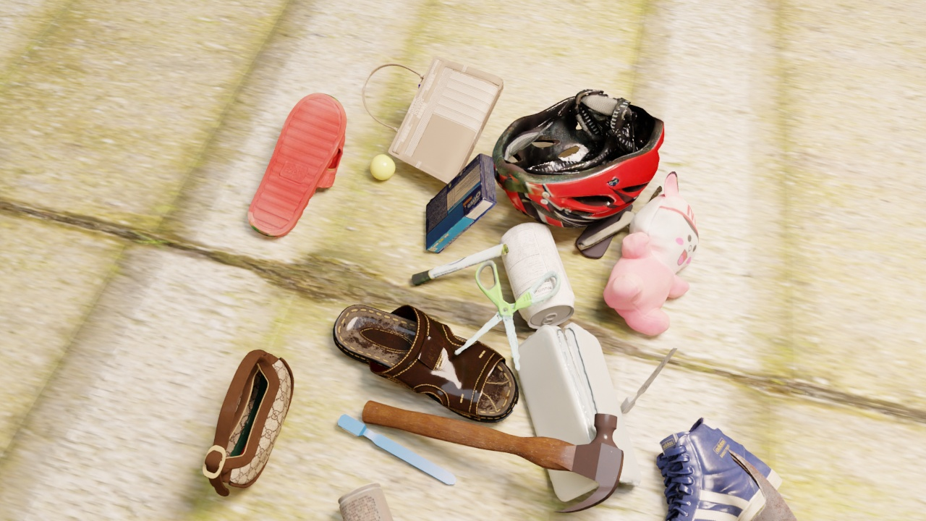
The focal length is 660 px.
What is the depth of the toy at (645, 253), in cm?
93.0
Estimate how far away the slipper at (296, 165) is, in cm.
103.3
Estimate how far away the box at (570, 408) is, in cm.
84.0
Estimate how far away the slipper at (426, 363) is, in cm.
86.2
